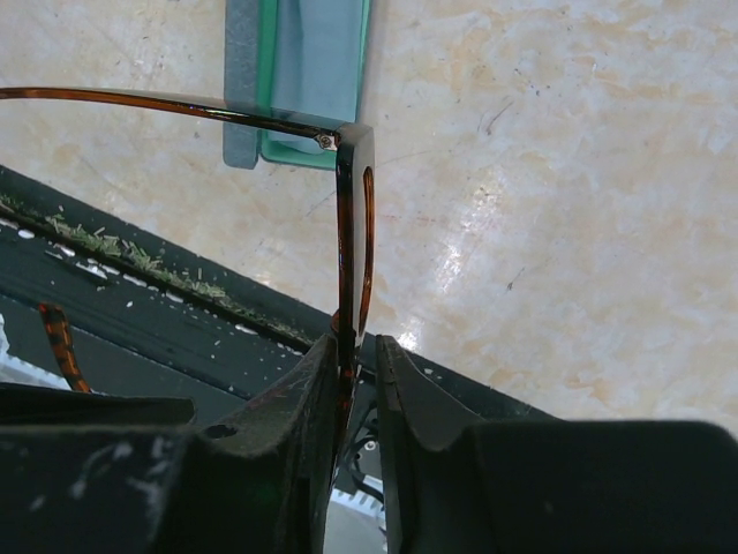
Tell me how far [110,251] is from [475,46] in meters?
0.325

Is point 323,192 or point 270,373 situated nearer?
point 323,192

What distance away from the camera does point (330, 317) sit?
0.373m

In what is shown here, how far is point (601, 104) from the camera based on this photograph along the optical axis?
1.018 feet

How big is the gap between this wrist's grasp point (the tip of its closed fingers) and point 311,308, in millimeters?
227

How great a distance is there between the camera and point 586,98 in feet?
1.016

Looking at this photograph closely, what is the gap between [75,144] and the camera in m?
0.334

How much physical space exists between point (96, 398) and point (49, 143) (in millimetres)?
263

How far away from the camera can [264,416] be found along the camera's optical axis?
0.264 feet

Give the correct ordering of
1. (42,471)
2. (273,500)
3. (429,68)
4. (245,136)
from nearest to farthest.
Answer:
(42,471) → (273,500) → (245,136) → (429,68)

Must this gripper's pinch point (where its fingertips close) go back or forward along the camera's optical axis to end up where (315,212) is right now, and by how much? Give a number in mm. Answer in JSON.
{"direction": "forward", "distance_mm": 194}

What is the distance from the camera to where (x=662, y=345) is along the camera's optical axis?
366mm

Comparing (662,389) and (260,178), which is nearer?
(260,178)

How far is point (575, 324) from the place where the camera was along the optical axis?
36.3 cm

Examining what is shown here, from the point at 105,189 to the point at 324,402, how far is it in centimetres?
32.1

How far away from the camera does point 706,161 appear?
0.319 meters

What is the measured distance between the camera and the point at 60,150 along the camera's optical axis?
336 millimetres

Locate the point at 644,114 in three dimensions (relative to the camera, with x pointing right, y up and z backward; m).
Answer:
(0.192, 0.116, -0.311)

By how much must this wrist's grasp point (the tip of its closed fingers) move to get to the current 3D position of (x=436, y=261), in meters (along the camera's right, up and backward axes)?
(0.056, 0.035, -0.202)

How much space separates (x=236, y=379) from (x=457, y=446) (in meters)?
0.372

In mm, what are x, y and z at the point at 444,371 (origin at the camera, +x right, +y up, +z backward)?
(64, -76, -383)

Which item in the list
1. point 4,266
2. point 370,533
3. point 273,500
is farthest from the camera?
point 370,533

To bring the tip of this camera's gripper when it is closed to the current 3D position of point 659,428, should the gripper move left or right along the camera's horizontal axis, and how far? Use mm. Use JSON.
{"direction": "right", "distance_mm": 26}

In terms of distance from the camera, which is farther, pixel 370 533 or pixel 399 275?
pixel 370 533

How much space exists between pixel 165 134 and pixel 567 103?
28.8 centimetres

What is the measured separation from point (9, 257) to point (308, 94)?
0.278 metres

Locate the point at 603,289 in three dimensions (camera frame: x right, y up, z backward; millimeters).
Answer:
(184, -7, -353)
